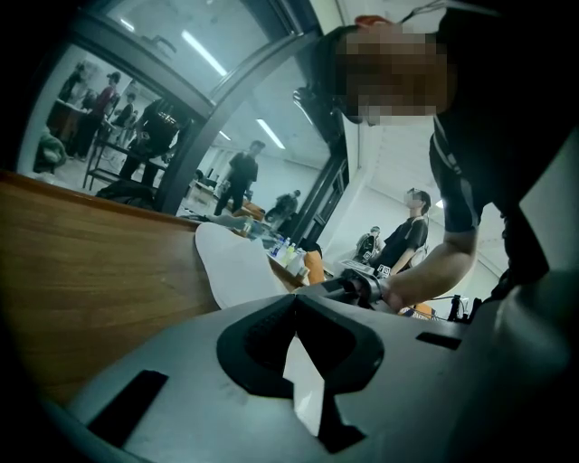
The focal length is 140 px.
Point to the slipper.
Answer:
(237,268)

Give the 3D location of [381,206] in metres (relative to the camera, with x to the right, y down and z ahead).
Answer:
(2.375, -0.627, 3.240)

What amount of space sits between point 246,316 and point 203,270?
0.603 ft

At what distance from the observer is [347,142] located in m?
1.645

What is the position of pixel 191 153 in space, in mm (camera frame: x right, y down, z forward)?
(-437, -335, 470)

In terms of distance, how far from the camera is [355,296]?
0.624ft

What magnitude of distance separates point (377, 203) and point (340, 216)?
4.761ft

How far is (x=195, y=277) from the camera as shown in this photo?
0.178m

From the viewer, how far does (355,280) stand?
0.202 meters

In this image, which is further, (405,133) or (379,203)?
(379,203)

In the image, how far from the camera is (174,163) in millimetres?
466

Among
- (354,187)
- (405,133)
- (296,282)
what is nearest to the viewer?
(296,282)

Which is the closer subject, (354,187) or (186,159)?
(186,159)

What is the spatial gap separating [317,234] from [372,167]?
206.6 centimetres

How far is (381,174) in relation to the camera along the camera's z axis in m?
2.925

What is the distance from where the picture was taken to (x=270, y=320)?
7.4 centimetres

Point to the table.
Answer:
[99, 261]

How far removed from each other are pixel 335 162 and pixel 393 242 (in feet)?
4.895

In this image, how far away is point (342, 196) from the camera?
280.2cm
